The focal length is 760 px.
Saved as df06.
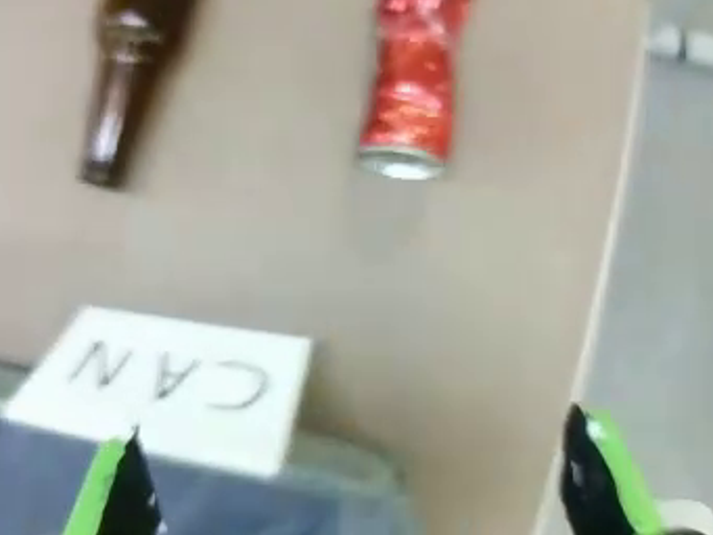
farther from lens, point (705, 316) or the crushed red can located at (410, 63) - Point (705, 316).
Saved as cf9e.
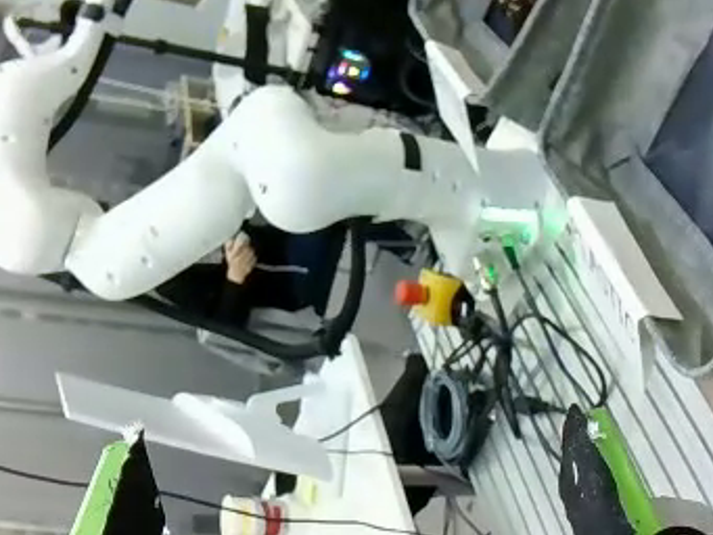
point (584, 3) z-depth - 62.7 centimetres.
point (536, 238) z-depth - 97.7 centimetres.
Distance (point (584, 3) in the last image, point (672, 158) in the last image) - 15.8 centimetres.
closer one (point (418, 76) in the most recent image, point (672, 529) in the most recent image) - Point (672, 529) in the most recent image.
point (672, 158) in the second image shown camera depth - 59.3 centimetres.
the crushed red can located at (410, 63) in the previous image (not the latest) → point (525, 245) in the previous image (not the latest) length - 12.3 centimetres.
